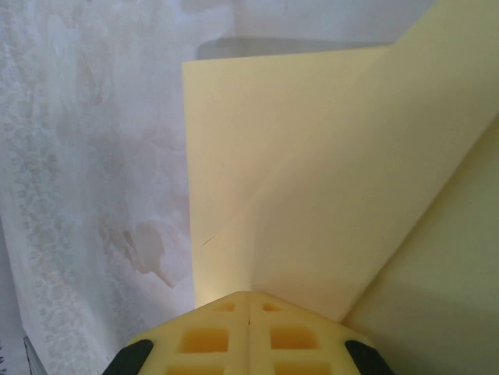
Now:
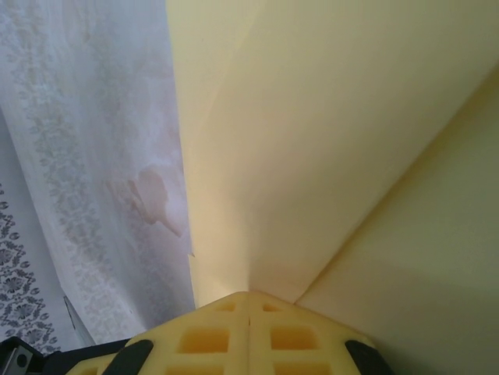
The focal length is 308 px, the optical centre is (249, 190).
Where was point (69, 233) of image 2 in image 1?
[39, 268]
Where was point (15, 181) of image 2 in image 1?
out of view
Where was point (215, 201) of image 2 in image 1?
[213, 261]
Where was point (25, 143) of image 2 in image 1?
[2, 173]
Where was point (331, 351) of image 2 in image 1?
on the gripper
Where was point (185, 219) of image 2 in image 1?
[180, 273]
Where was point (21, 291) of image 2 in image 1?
out of view
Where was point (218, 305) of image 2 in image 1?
on the gripper
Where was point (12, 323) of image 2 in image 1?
out of view
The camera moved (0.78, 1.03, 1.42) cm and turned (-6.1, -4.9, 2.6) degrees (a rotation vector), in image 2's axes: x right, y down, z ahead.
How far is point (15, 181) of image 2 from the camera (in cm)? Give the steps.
Match in image 1: out of view, so can't triangulate
Depth by eye ~ 50.6 cm
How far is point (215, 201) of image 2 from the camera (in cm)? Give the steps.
Match in image 1: (213, 261)
Lens distortion: small
With the camera's turn undone = (213, 261) rotated by (6.1, 4.9, -2.6) degrees = (242, 228)
Disparity in x = 242 - 215 = 27 px
Pixels from centre = 242 - 249 = -7 px
Depth = (focal length * move right - pixels from centre * move ahead) / disparity = (308 * 0.78 - (-7) * 1.42) / 27 = (240.24 - (-9.94)) / 27 = 250.18 / 27 = 9.3 cm
